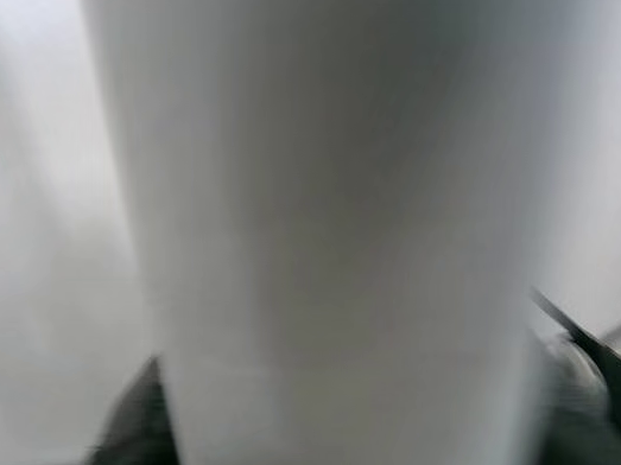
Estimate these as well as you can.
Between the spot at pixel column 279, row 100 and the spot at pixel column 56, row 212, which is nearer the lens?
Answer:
The spot at pixel column 279, row 100.
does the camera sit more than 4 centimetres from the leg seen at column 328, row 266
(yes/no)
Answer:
Yes.
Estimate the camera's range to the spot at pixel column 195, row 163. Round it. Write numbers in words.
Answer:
Eight centimetres.
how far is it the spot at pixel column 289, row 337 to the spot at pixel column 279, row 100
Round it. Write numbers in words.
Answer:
Three centimetres.
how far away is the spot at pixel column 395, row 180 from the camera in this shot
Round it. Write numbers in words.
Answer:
Seven centimetres.
